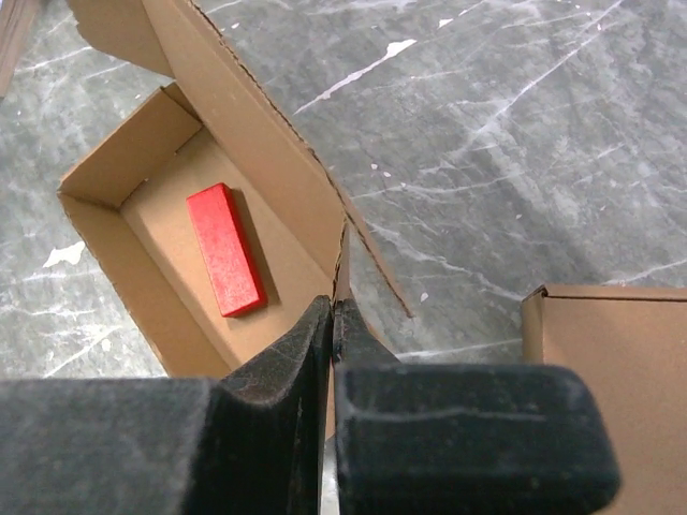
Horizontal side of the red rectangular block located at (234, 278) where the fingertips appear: right
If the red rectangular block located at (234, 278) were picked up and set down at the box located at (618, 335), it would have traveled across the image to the right.
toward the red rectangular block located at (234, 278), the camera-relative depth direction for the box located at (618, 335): farther
